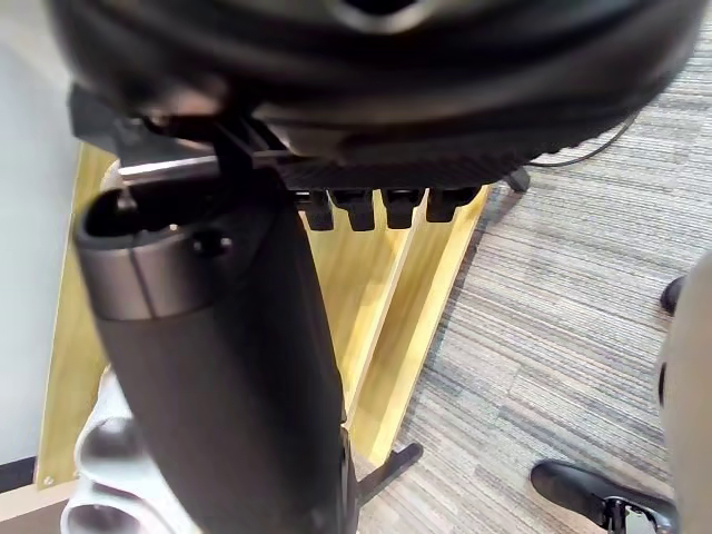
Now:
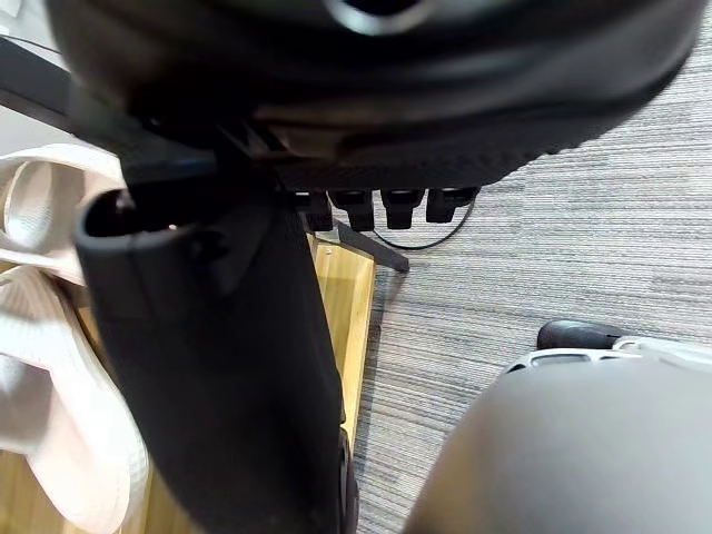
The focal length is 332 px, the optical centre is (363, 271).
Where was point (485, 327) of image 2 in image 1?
[602, 268]
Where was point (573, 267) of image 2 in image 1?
out of view
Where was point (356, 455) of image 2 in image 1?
[422, 364]
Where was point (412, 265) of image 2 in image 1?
[532, 185]
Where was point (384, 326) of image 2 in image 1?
[481, 248]
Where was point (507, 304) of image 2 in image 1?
[639, 247]
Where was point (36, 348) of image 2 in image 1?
hidden
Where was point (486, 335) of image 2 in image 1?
[601, 277]
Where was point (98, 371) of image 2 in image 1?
hidden
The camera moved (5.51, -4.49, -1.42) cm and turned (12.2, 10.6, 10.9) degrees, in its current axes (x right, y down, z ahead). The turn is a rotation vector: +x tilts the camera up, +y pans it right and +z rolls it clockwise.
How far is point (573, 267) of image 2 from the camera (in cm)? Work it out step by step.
In image 1: out of view, so can't triangulate
Depth by eye ~ 49.4 cm
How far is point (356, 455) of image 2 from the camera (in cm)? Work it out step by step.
In image 1: (422, 364)
Lens distortion: small
Corrected for the turn = (422, 364) rotated by (-12.2, -10.6, -10.9) degrees = (387, 435)
Disparity in x = 387 - 356 = 31 px
Pixels from centre = 387 - 363 = 24 px
Depth = (focal length * move right - pixels from centre * move ahead) / disparity = (332 * 5.51 - 24 * (-1.42)) / 31 = (1829.32 - (-34.08)) / 31 = 1863.4 / 31 = 60.1 cm
